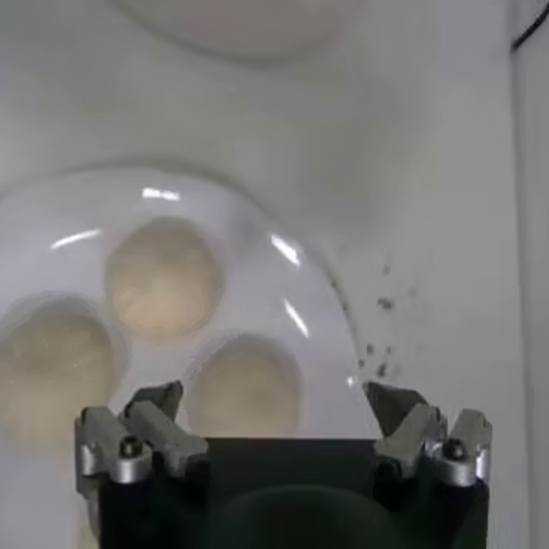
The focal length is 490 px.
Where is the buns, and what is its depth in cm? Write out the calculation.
Pixel: (160, 278)
Opposite edges: (115, 314), (209, 251)
Apparent span = √((209 − 115)² + (314 − 251)²) = 113 px
Actual span ≈ 7.9 cm
Depth = focal length × actual span / apparent span = 490 × 7.9 / 113 = 34.3 cm
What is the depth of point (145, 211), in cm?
34.4
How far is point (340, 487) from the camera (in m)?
0.140
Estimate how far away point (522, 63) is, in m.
0.450
